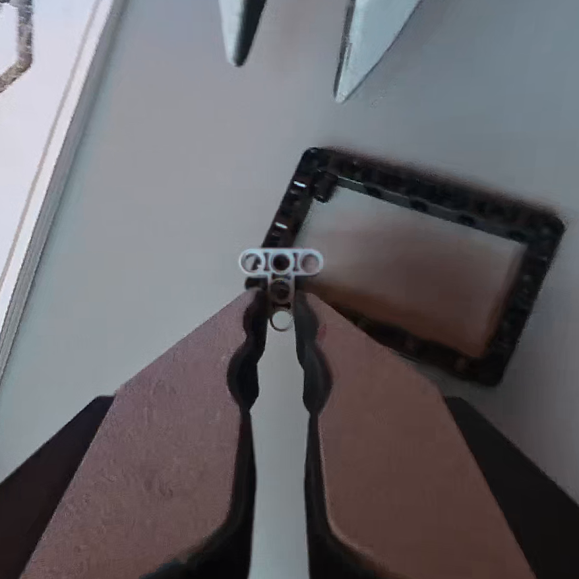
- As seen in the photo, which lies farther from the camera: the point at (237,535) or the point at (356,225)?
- the point at (356,225)
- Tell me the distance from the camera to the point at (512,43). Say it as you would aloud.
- one hundred ninety-three millimetres
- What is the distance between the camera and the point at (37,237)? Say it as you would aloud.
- two hundred fifteen millimetres
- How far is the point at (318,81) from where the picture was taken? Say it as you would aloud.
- two hundred seven millimetres
